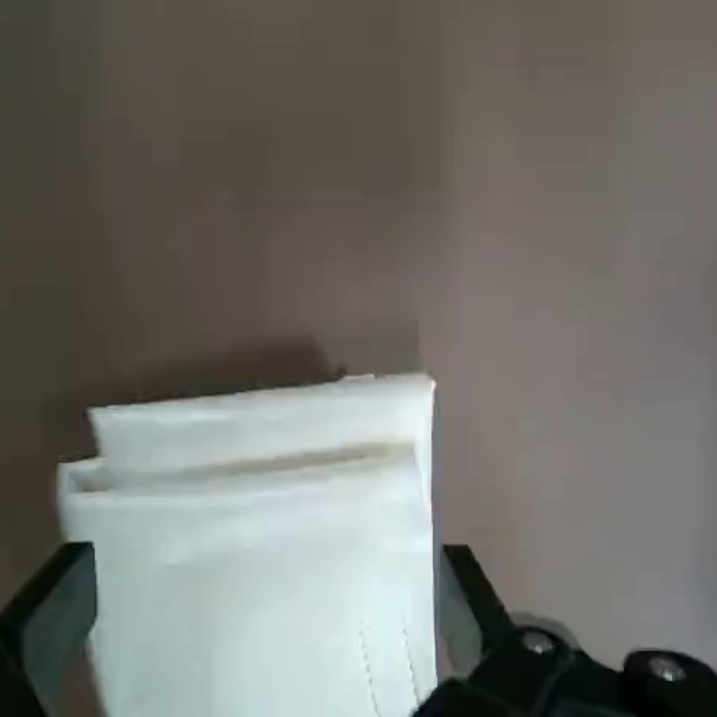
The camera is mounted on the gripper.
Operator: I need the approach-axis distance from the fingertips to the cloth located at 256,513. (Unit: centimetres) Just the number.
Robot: 12.1
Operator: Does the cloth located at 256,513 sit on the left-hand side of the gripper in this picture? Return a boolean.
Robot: True
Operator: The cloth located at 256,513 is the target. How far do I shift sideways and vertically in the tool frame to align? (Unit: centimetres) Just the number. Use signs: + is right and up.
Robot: -1.6, -3.6
